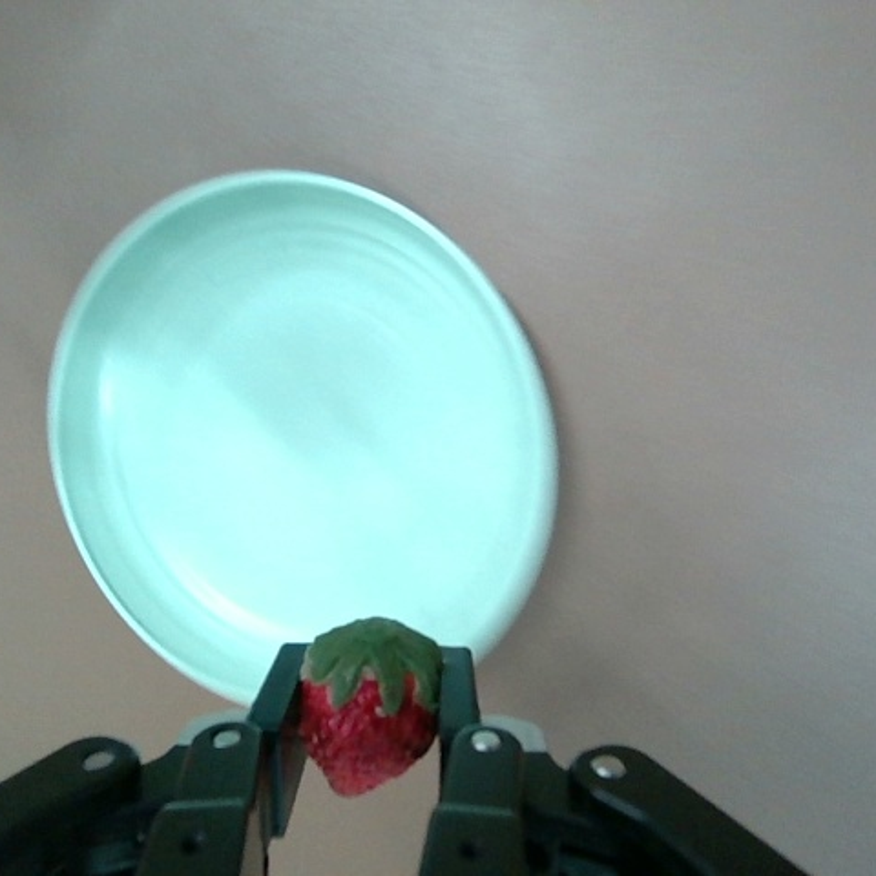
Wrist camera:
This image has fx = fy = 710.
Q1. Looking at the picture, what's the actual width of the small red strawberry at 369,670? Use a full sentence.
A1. The width of the small red strawberry at 369,670 is 2.6 cm.

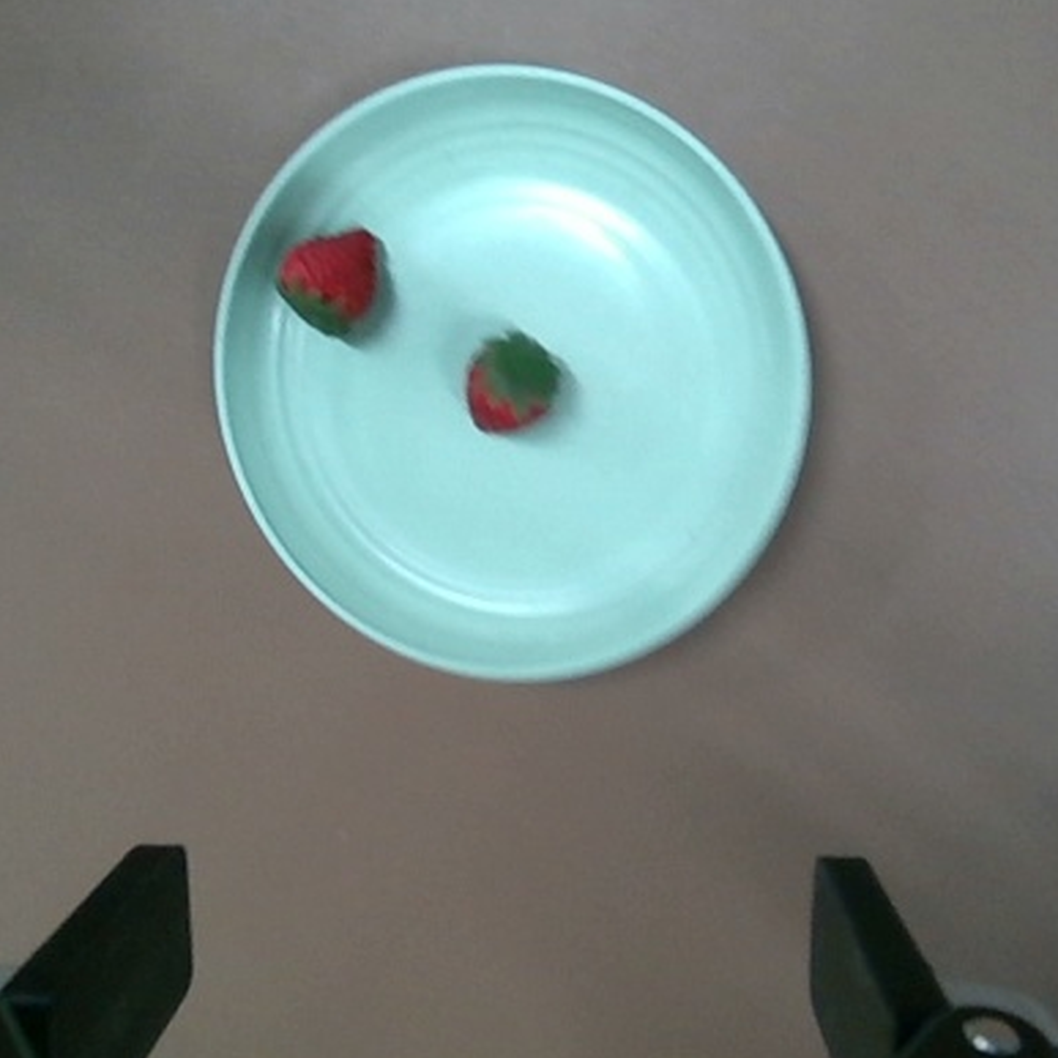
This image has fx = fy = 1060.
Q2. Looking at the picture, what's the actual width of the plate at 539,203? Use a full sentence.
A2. The width of the plate at 539,203 is 19.9 cm.

